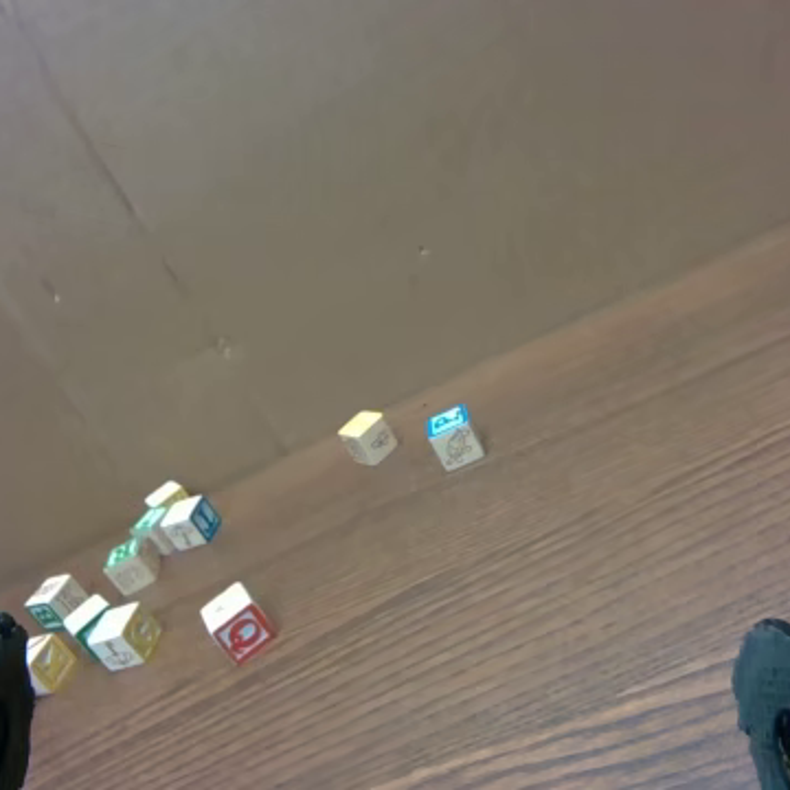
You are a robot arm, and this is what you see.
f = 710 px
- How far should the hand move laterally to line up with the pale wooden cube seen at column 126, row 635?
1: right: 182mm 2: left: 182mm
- 2
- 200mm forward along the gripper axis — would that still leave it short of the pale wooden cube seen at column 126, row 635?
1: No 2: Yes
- 2
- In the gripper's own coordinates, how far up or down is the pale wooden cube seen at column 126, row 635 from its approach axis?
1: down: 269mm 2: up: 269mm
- 1
